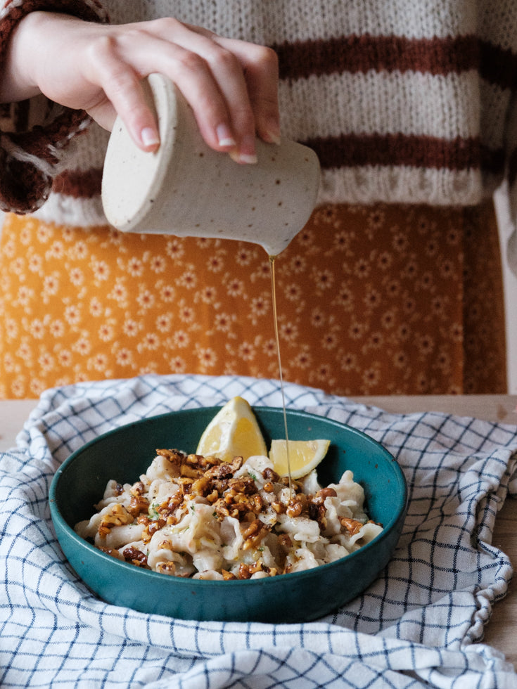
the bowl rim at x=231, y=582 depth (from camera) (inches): 21
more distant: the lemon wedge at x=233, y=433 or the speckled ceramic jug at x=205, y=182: lemon wedge
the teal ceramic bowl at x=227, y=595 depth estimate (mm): 549
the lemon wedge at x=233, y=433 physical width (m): 0.04
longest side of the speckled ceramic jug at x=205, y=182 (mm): 107
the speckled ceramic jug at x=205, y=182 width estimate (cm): 7
